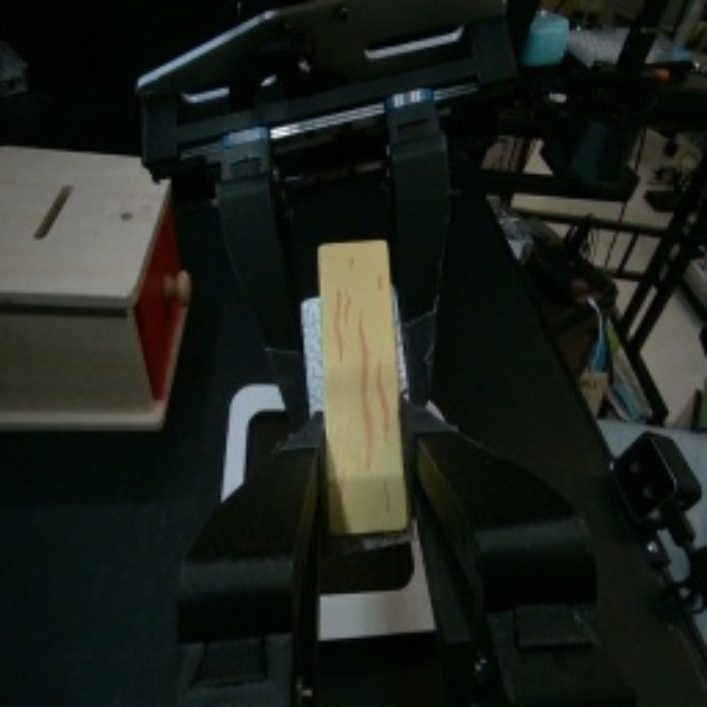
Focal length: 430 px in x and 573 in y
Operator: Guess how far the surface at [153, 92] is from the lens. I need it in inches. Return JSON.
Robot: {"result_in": 5.8}
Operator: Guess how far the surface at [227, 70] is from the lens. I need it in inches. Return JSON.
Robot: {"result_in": 5.7}
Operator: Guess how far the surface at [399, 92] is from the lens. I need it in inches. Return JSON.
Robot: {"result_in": 5.9}
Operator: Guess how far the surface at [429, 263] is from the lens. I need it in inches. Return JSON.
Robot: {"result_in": 6.0}
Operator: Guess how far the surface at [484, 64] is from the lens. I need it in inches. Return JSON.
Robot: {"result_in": 5.9}
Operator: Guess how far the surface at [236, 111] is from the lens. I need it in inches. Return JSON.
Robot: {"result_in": 5.9}
